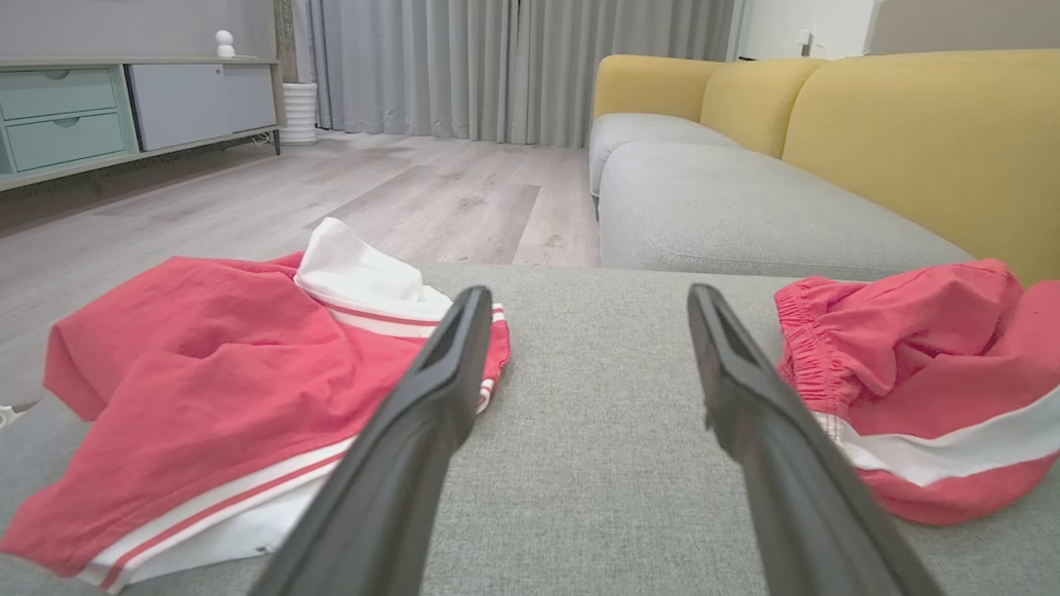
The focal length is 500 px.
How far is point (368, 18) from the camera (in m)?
3.469
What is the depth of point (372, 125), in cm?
370.9
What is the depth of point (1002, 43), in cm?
119.3
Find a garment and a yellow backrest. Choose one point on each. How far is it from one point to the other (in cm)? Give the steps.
Garment: at (943, 360), depth ≈ 26.0 cm
Yellow backrest: at (1053, 155), depth ≈ 71.4 cm
Difference across the image ≈ 54.3 cm
Depth difference = 71.4 − 26.0 = 45.4 cm
Total distance = √(difference across the image² + depth difference²) = √(54.3² + 45.4²) = 70.8 cm
